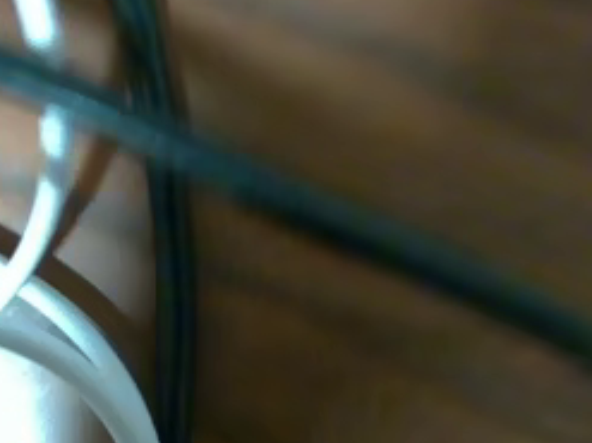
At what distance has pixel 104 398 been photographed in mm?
90

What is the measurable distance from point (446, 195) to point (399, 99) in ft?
0.040

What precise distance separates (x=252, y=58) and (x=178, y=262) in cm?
2.5

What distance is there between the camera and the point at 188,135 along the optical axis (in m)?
0.090

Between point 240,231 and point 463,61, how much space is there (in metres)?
0.031

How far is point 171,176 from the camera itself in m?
0.091

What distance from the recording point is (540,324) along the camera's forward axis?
96 millimetres

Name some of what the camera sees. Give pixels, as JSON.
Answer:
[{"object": "thin black cord", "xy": [161, 207]}]

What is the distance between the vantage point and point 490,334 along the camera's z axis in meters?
0.095

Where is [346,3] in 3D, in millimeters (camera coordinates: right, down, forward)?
(5, -24, 91)

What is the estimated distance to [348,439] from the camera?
0.312ft

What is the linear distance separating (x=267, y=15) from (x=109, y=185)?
0.026 metres

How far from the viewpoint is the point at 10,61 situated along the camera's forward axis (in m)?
0.088

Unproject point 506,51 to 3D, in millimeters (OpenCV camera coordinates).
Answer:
(22, -18, 93)

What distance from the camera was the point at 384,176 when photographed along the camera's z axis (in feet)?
0.304
